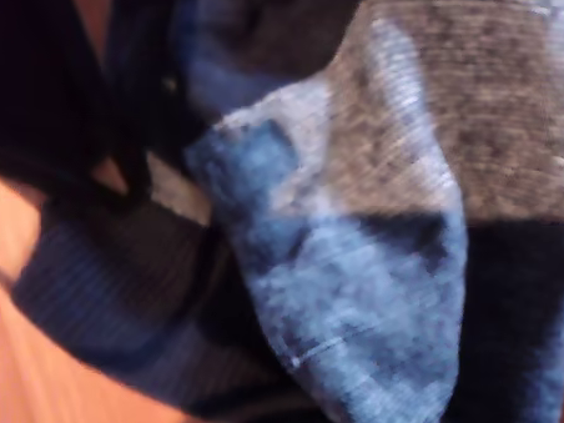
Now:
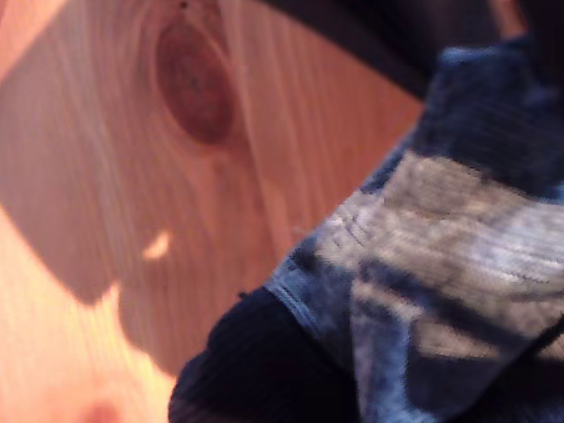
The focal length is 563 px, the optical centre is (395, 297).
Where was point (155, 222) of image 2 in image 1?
out of view
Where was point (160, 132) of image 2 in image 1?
out of view
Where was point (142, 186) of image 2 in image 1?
out of view
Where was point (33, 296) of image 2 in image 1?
out of view
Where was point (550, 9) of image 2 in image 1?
moved
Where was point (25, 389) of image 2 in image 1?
out of view
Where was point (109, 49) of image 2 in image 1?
out of view
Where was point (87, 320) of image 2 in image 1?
out of view
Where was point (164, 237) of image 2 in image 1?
out of view
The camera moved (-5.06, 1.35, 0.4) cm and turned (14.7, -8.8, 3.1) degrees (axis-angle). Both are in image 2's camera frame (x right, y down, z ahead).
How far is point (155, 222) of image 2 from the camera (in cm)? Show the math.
Match in image 1: out of view, so can't triangulate
Depth ≈ 15.5 cm
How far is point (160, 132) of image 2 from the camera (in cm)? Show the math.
Match in image 1: out of view, so can't triangulate
Depth ≈ 15.3 cm
